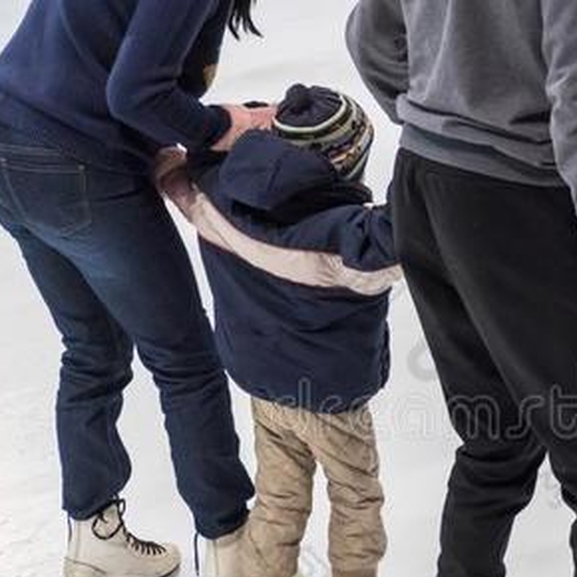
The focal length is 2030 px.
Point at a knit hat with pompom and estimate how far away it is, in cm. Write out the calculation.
Location: (327, 128)
Opposite edges: (285, 96), (369, 158)
Span in pixels = √((369 − 285)² + (158 − 96)²) = 104 px
Physical span ≈ 18.1 cm
Depth = focal length × physical span / span in pixels = 2030 × 18.1 / 104 = 353.3 cm
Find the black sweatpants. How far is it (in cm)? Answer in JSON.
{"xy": [524, 394], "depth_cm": 317.5}
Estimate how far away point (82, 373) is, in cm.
390.9
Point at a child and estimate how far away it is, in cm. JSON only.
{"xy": [301, 341], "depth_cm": 356.8}
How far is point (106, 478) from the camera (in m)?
3.960
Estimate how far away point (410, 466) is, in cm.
448.4
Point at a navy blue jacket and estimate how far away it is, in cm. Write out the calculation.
Location: (293, 273)
Opposite edges: (243, 136), (343, 410)
Span in pixels = √((343 − 243)² + (410 − 136)²) = 292 px
Physical span ≈ 50.8 cm
Depth = focal length × physical span / span in pixels = 2030 × 50.8 / 292 = 353.2 cm
